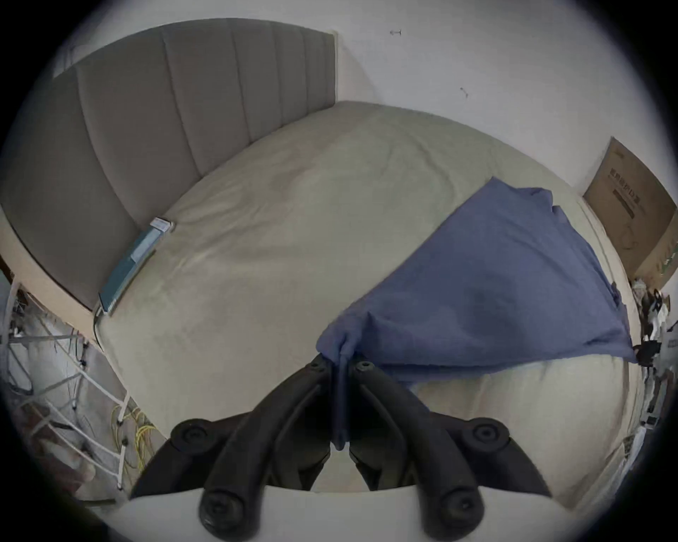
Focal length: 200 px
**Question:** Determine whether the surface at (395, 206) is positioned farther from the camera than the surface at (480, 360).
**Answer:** Yes

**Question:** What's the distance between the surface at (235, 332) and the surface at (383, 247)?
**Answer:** About 15.8 cm

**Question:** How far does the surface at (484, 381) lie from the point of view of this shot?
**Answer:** About 12.7 cm

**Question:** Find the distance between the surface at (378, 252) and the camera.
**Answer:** About 19.5 cm

